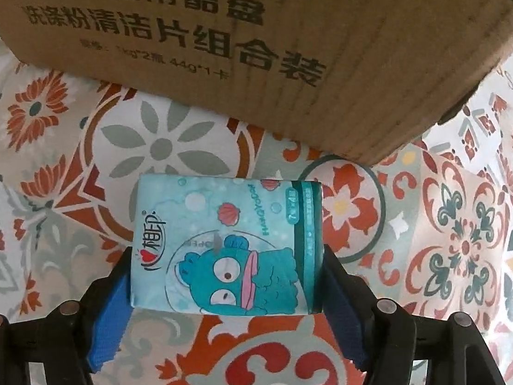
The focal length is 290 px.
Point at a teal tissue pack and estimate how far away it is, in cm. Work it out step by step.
Pixel: (215, 245)
Endpoints: (224, 315), (231, 178)
Size in the image = sqrt((231 - 224)^2 + (315 - 178)^2) = 137 px
True size: about 5.0 cm
Distance from the camera = focal length * true size / size in the image = 290 * 5.0 / 137 = 10.6 cm
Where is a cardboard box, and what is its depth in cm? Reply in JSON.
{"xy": [328, 3], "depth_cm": 5.7}
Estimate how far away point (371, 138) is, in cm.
10.3
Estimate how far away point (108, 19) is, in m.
0.089
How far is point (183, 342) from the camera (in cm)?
11.1
